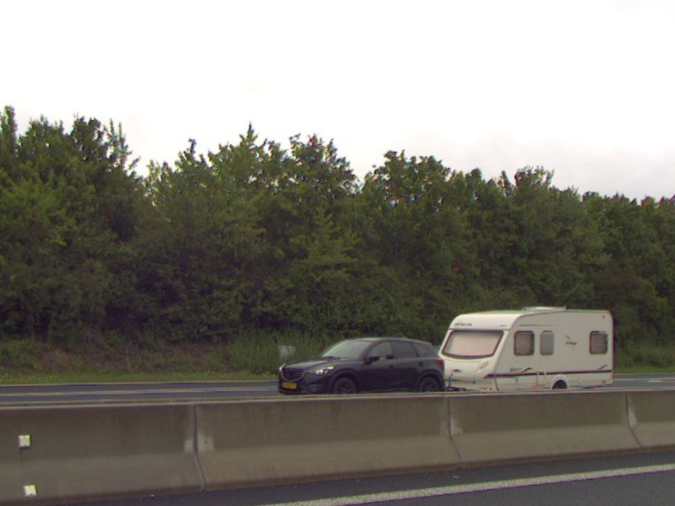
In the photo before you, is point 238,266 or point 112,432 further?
point 238,266

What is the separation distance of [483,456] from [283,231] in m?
35.3

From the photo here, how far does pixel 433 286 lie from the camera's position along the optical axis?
5031 centimetres

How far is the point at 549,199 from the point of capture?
6416 centimetres

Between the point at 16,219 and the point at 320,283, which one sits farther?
the point at 320,283

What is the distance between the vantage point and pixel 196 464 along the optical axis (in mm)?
8147

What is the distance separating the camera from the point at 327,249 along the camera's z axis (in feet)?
149

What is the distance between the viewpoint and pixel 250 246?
133 feet

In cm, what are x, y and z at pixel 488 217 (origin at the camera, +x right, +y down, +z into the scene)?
(986, -217, 6192)

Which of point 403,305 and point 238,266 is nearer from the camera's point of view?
point 238,266

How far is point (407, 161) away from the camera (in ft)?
180

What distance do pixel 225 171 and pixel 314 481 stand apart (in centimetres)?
3394

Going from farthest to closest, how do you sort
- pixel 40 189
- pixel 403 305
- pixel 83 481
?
pixel 403 305 → pixel 40 189 → pixel 83 481

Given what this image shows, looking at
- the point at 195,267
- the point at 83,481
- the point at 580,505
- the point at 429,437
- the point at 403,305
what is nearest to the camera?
the point at 83,481

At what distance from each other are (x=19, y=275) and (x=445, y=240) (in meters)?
30.2

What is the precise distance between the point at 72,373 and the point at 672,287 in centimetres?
5415

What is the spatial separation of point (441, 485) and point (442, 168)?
4804 centimetres

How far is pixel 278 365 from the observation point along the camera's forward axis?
38997 millimetres

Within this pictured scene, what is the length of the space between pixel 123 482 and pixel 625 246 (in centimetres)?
6452

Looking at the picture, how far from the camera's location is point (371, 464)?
9.55 m

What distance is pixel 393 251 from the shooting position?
5431 cm

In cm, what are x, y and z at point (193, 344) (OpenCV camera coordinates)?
(-635, 387, 3774)

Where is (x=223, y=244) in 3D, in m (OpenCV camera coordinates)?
(-5.85, -0.47, 44.20)
